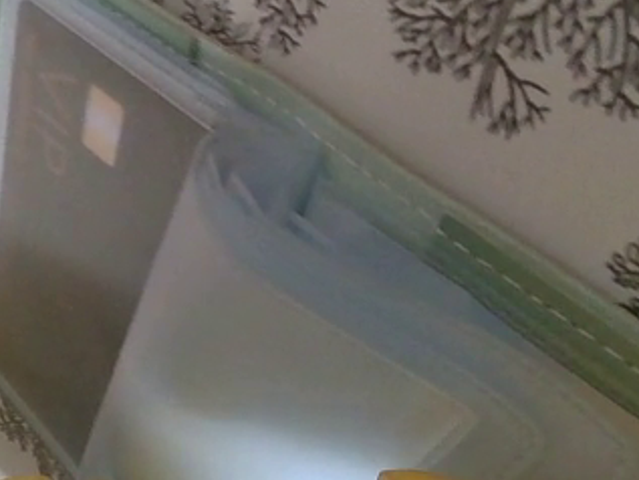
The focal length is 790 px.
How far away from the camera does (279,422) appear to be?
0.103m

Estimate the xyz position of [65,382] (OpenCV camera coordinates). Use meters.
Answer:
(-0.050, 0.028, 0.152)

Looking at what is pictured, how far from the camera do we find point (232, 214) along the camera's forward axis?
0.101 metres

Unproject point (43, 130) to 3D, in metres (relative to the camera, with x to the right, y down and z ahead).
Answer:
(-0.049, -0.020, 0.134)

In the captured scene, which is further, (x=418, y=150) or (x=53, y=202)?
(x=53, y=202)

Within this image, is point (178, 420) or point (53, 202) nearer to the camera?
point (178, 420)

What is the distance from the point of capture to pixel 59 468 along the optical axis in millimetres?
177

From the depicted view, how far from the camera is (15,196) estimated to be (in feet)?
0.478

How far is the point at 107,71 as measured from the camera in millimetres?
120

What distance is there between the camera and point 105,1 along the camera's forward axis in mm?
120

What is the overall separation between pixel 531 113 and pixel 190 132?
0.048 m

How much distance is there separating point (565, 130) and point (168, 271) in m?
0.054

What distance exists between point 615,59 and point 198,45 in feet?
0.185

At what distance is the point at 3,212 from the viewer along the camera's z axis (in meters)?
0.150

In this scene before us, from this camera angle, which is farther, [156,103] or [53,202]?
[53,202]

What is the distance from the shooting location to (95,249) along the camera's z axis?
132mm

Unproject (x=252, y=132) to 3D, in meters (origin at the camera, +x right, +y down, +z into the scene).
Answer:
(-0.009, -0.014, 0.104)

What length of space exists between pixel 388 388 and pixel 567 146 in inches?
1.33

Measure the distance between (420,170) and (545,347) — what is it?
0.024 metres

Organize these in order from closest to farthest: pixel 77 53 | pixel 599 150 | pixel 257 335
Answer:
1. pixel 599 150
2. pixel 257 335
3. pixel 77 53

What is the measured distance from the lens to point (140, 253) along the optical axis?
0.123 m

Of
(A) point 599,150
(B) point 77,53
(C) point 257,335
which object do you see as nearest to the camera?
(A) point 599,150

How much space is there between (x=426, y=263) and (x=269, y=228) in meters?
0.020
